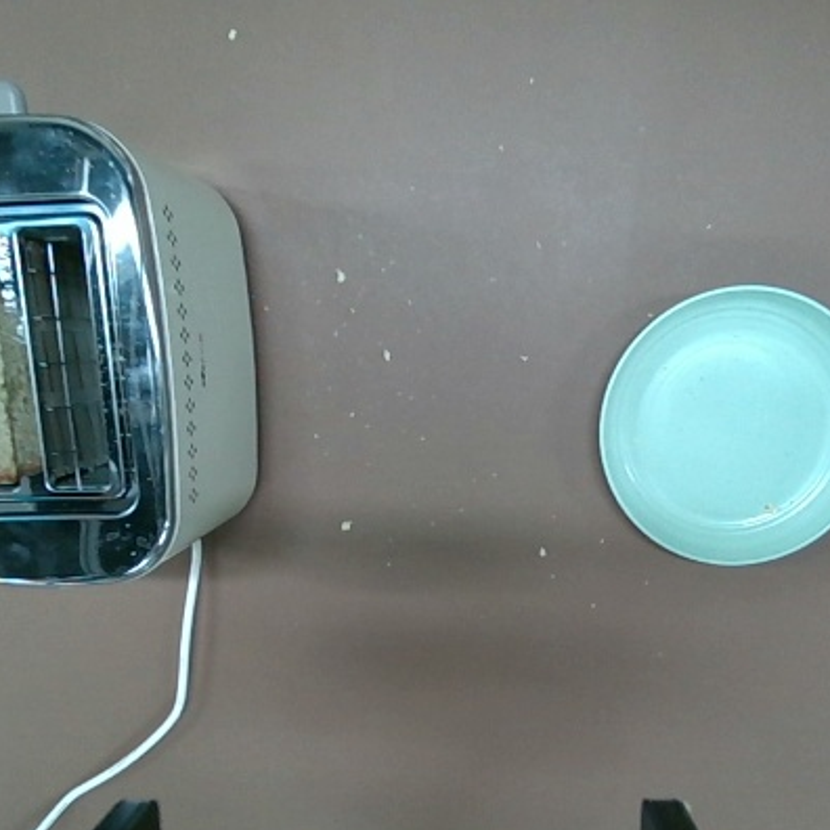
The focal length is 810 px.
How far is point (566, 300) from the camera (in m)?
0.58
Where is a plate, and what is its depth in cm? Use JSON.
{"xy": [738, 432], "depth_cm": 59.0}
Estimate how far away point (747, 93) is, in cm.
55.0
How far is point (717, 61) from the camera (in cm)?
54.7
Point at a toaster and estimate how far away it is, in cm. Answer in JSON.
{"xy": [110, 254], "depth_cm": 41.6}
